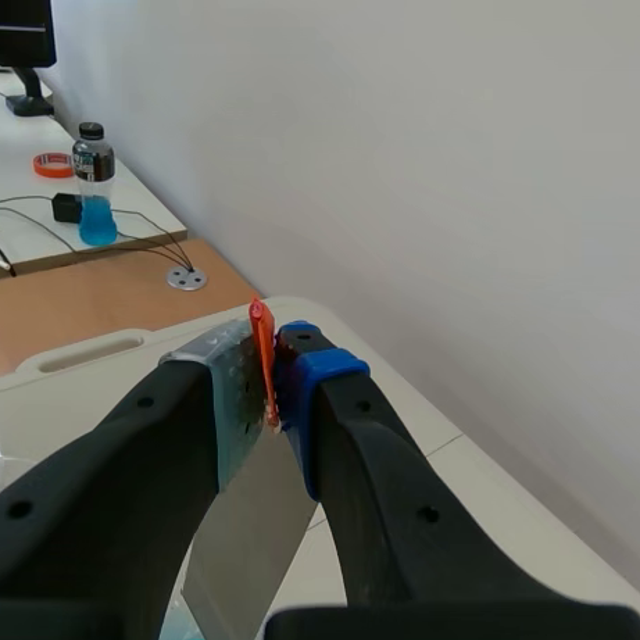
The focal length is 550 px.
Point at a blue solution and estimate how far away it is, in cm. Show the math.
Pixel: (97, 221)
Endpoints: (97, 197), (97, 245)
Size in pixels = 245 - 197 = 48 px
Actual size ≈ 8.7 cm
Distance = focal length · actual size / size in pixels = 550 · 8.7 / 48 = 99.7 cm
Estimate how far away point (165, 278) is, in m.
0.996
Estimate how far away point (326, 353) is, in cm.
10.9
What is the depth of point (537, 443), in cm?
64.4
